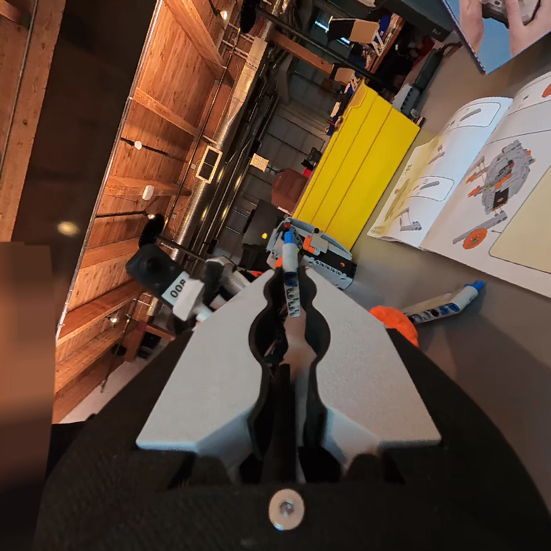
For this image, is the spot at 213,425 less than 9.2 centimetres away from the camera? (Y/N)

Y

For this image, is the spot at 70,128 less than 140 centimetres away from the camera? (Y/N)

N

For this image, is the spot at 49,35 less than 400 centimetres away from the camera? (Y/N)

Y

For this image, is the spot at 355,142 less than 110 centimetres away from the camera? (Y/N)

Y

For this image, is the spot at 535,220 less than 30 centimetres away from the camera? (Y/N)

Y

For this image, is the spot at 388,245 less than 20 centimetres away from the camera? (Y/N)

N

